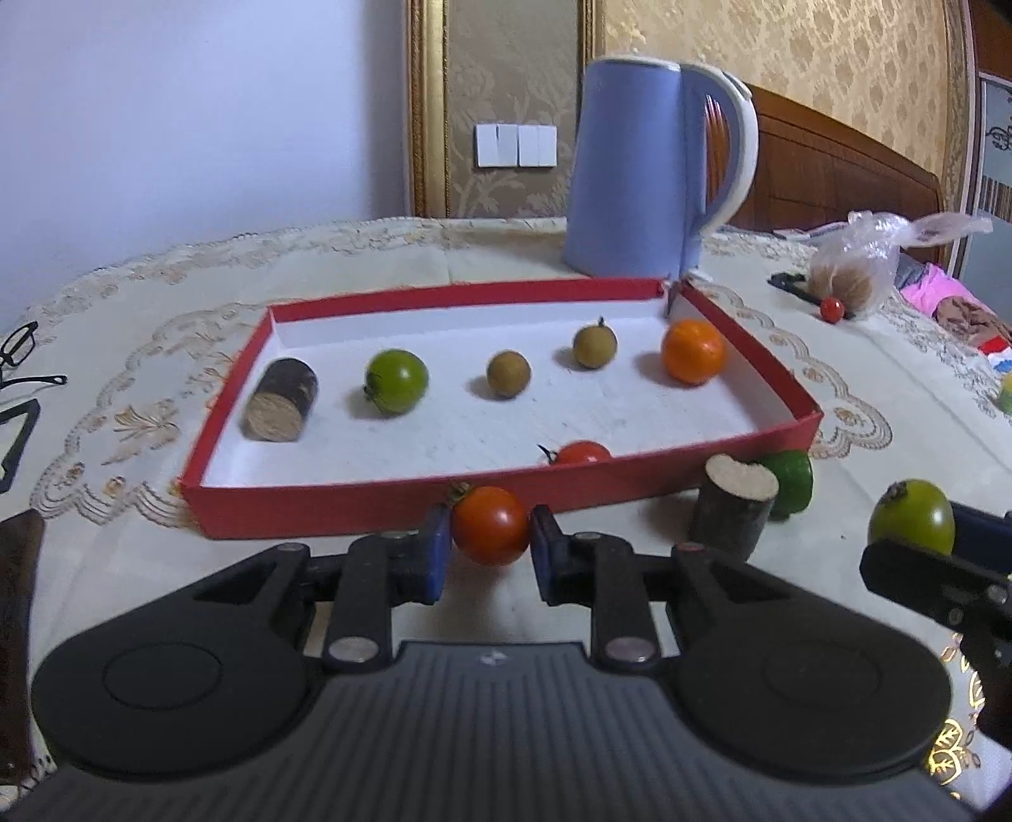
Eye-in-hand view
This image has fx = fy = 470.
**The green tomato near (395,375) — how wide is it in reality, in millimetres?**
34

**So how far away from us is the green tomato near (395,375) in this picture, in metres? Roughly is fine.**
0.25

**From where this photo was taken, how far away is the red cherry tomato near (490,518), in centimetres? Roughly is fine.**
14

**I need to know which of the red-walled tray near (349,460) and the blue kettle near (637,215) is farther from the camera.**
blue kettle

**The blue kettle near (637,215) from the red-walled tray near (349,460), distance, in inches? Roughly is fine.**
14

